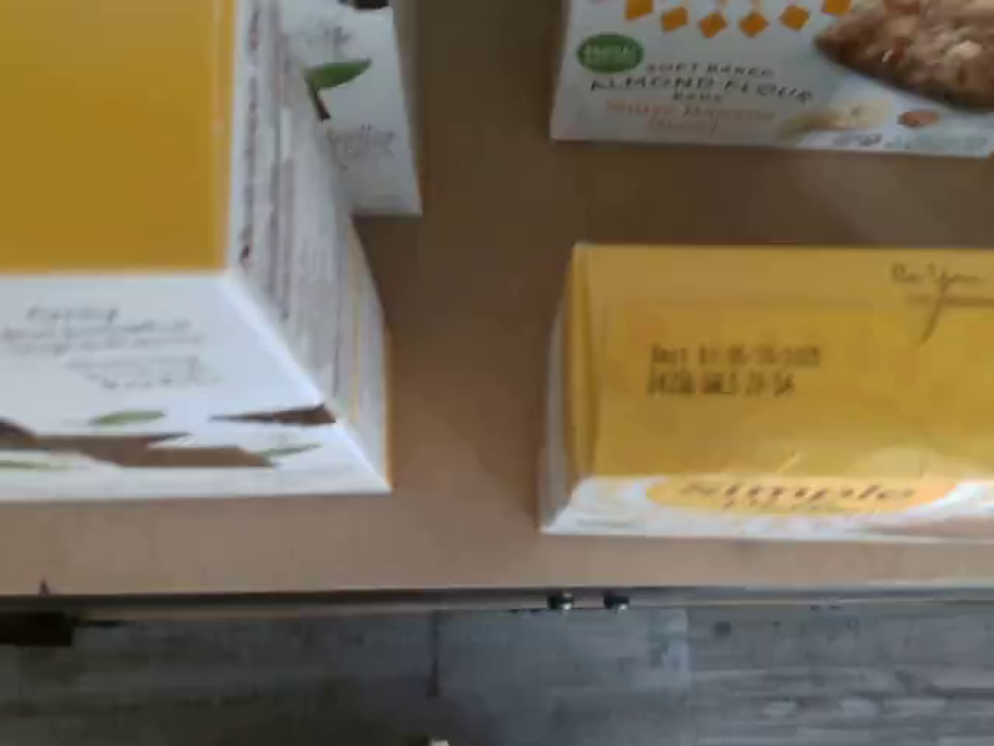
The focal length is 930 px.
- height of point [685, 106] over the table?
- 1.0 inches
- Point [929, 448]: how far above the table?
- 5.2 inches
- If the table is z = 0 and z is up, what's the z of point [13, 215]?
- 7.7 inches
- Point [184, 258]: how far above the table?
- 7.7 inches
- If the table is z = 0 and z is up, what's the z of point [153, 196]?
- 7.7 inches
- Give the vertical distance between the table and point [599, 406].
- 5.3 inches
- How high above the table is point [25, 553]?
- 0.0 inches
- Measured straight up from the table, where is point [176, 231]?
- 7.7 inches
